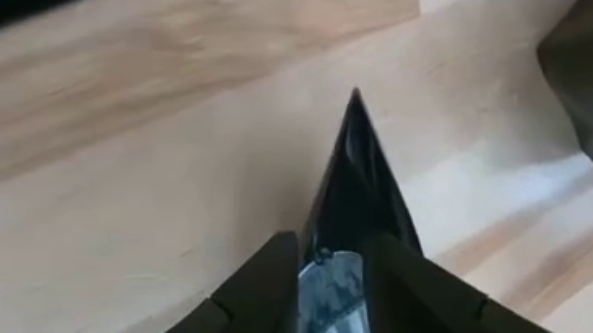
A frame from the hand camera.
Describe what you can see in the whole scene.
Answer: The view looks onto a pale wooden surface with visible grain. Dark gripper fingers come in from the bottom, with a glossy black item between them. Part of a dark olive-brown object shows at the upper right edge, and there is a black area in the top left corner.
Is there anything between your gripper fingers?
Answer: Yes, a glossy black item with a pointed end and a shiny bluish-grey area is between them.
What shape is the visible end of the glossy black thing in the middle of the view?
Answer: A narrow, pointed triangle
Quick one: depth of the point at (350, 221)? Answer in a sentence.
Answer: The camera is 12.6 cm from the point at (350, 221).
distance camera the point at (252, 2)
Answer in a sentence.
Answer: The depth is 11.6 cm.
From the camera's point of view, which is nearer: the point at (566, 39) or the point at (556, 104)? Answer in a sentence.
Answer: The point at (566, 39) sits closer.
